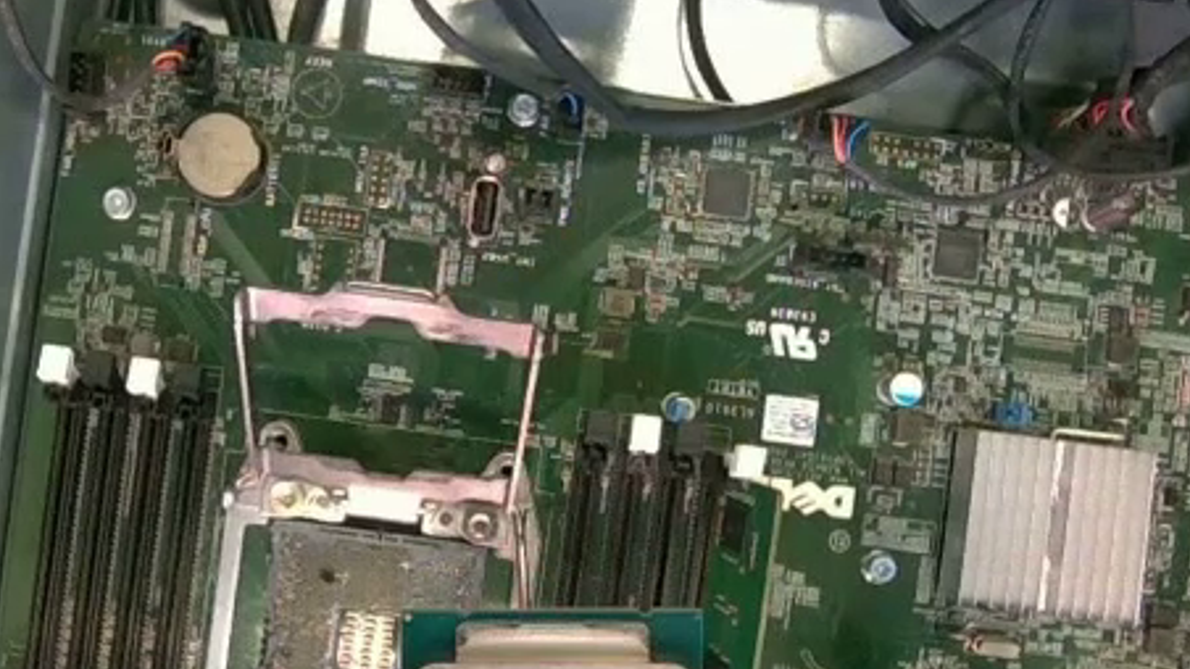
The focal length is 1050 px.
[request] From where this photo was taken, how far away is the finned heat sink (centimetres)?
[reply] Around 24.4 cm
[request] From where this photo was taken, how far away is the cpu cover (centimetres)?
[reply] Around 25.1 cm
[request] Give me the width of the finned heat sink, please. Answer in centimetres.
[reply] Around 4.8 cm
